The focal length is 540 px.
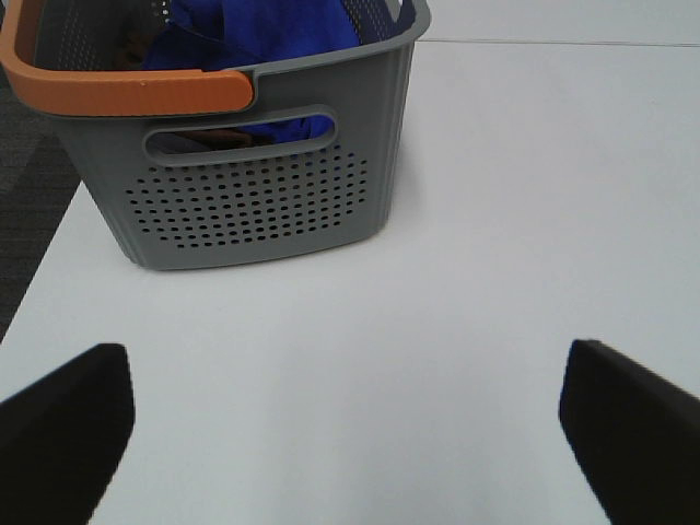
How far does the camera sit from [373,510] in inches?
13.18

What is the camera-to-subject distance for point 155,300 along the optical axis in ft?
1.44

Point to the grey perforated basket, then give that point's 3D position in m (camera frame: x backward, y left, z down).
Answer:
(257,197), at (-0.392, 0.066, -0.030)

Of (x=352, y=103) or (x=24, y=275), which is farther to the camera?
(x=24, y=275)

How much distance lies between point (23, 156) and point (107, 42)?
129.3cm

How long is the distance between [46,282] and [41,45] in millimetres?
191

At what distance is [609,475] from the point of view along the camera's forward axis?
0.10 metres

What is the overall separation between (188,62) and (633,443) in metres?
0.51

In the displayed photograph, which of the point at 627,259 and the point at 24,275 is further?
the point at 24,275

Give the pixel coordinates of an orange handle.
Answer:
[132,90]

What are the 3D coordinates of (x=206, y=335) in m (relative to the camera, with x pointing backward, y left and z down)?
(-0.416, 0.109, 0.074)

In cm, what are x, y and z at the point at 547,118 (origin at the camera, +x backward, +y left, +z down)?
(-59.1, -21.7, -13.1)

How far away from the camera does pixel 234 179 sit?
1.226ft

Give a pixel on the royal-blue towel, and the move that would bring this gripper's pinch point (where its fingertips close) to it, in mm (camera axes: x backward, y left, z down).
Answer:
(257,31), offset (-396, 86, -229)

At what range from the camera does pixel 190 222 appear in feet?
1.32

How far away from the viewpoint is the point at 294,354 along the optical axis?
40.5 cm

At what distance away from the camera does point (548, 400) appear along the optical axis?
38.0 cm

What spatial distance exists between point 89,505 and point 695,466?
10.4cm

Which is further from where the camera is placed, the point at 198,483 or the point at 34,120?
the point at 34,120

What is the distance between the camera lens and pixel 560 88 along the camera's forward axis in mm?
630
